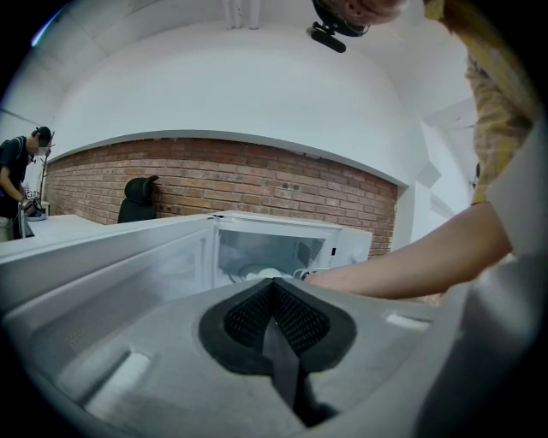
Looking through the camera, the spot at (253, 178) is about 30.9 in away.
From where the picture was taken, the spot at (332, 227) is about 13.5 in away.
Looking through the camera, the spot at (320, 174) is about 33.6 in away.
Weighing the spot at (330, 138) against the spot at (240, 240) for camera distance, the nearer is the spot at (240, 240).
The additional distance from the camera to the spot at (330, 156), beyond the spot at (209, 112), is 7.2 in.
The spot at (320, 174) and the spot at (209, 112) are 32.0 in apart.
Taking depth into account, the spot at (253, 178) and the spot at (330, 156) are 20.5 in apart.
